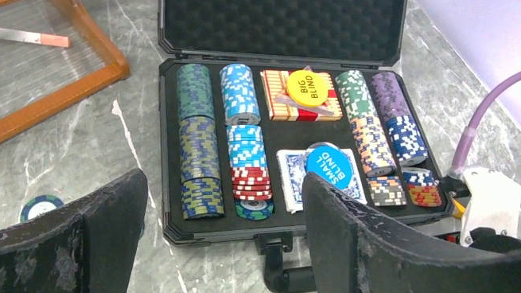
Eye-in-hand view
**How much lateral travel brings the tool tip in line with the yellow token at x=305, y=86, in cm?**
8.2 cm to the right.

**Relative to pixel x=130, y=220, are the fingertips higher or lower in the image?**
Higher.

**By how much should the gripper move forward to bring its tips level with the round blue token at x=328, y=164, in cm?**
12.4 cm.

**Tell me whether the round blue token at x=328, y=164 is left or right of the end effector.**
Right.

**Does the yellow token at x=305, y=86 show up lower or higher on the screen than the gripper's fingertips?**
Higher.

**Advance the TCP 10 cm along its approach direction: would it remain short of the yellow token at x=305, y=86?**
Yes.

